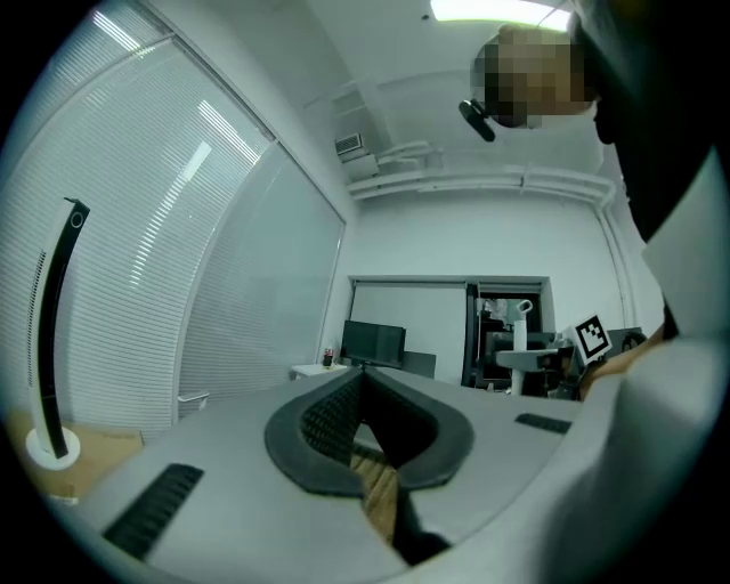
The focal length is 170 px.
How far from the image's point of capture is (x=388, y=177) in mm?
1681

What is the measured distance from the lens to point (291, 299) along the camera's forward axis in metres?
1.289

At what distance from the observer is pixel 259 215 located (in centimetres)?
99.0

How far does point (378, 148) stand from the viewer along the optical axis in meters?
1.898

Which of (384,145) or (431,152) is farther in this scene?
(384,145)

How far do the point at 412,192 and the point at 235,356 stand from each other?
251.4 centimetres

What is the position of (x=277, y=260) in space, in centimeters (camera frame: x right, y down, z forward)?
(-61.8, -20.6, 115.8)

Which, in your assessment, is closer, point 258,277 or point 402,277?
point 258,277

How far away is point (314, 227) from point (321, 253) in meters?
0.252

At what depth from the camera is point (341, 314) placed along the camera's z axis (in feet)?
6.280

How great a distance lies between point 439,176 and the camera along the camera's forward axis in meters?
1.583

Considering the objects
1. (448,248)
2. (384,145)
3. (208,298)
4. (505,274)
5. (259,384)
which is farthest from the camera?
(384,145)

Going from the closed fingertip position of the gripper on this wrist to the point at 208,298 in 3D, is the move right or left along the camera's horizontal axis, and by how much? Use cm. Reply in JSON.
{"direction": "left", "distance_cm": 83.8}

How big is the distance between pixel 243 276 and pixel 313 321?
740 mm

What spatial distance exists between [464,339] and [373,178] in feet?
6.398

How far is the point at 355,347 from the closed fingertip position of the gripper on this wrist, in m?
1.514

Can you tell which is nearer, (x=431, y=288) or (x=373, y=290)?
(x=431, y=288)

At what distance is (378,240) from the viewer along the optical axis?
200.9 centimetres

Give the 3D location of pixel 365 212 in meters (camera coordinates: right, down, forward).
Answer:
(0.029, -1.049, 2.242)

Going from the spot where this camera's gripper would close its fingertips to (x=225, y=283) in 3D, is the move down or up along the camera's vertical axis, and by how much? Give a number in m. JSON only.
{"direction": "up", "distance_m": 0.085}

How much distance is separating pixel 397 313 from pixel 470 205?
1500 millimetres

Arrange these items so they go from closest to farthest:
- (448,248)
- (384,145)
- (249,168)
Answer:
(249,168) → (448,248) → (384,145)

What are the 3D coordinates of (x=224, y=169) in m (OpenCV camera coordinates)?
(-0.807, -0.695, 0.710)

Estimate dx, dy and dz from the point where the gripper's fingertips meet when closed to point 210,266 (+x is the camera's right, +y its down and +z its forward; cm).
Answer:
(-83.0, -17.6, 63.1)

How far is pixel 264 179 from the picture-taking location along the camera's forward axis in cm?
97.2

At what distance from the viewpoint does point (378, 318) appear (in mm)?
1857

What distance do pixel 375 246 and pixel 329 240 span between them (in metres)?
0.578
